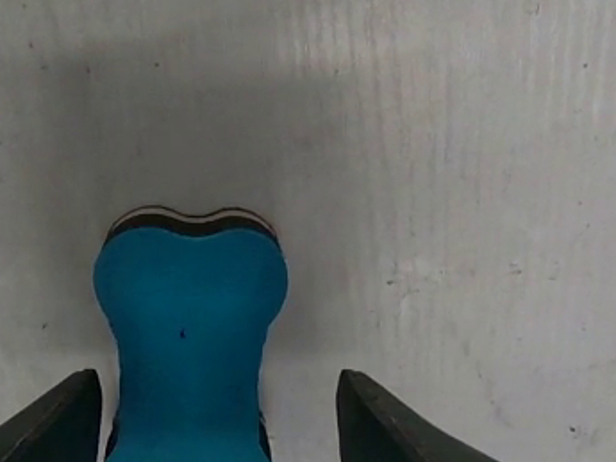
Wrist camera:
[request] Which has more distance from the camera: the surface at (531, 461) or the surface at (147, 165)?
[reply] In terms of distance to the camera, between the surface at (147, 165) and the surface at (531, 461) the larger belongs to the surface at (531, 461).
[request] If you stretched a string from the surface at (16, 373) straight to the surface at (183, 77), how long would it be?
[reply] A straight line from the surface at (16, 373) to the surface at (183, 77) would be 8.1 cm long.
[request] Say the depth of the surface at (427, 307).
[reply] The surface at (427, 307) lies at roughly 16.9 cm from the camera.
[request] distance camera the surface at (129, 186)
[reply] The surface at (129, 186) lies at roughly 15.1 cm from the camera.
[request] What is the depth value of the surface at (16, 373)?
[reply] The photo places the surface at (16, 373) at a depth of 16.0 cm.
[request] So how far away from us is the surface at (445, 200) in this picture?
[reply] From the viewpoint of this photo, the surface at (445, 200) is 16.1 cm away.
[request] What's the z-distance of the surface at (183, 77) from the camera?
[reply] The estimated depth of the surface at (183, 77) from the camera is 14.7 cm.
